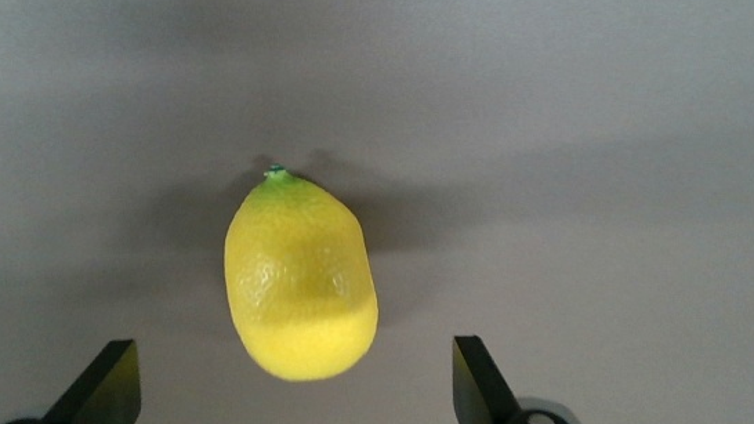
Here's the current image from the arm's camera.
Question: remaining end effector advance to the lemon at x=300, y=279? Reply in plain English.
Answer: Counting only the direction the gripper points, the lemon at x=300, y=279 is ahead of the jaw tips by 33 millimetres.

